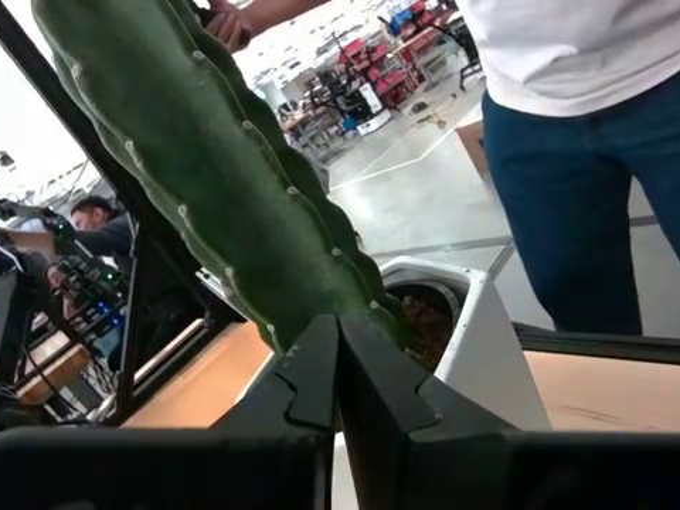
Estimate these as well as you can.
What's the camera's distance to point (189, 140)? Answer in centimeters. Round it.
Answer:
17
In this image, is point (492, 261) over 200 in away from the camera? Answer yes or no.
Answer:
No
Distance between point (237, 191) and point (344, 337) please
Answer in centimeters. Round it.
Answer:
10
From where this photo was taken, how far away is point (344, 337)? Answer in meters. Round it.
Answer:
0.09
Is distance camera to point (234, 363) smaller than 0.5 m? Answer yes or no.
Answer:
No
